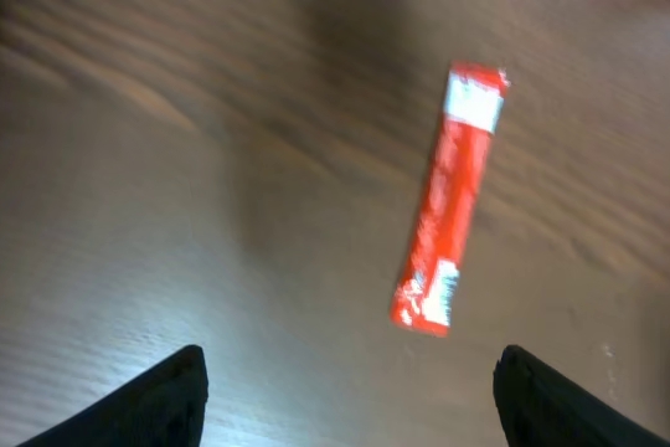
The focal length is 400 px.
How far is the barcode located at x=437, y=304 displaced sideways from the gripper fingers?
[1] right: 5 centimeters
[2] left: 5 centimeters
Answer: [1] right: 5 centimeters
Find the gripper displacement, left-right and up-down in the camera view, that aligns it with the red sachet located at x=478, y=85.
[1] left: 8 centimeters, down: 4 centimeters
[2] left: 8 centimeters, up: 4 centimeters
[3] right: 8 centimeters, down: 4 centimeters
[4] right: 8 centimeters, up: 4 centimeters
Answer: [4] right: 8 centimeters, up: 4 centimeters
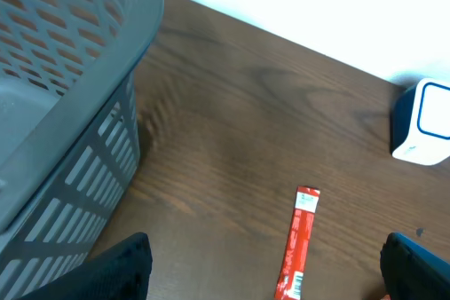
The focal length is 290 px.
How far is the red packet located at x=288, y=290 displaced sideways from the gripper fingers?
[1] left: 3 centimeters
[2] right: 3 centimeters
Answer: [2] right: 3 centimeters
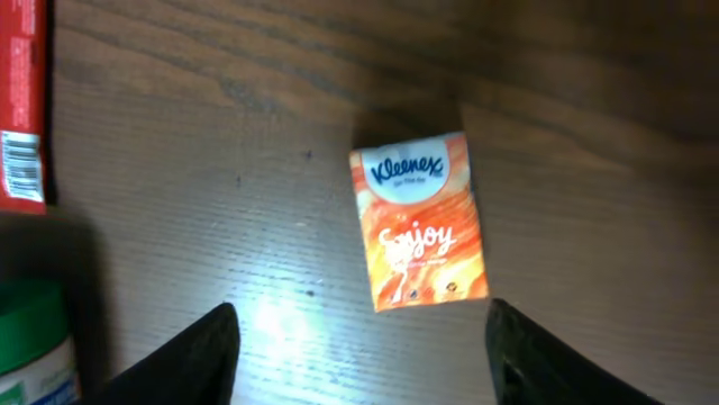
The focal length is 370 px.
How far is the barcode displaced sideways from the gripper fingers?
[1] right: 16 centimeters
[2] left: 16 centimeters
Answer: [2] left: 16 centimeters
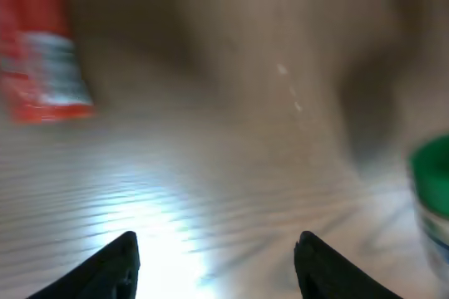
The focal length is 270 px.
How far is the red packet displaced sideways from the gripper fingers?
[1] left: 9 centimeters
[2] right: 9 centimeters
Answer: [1] left: 9 centimeters
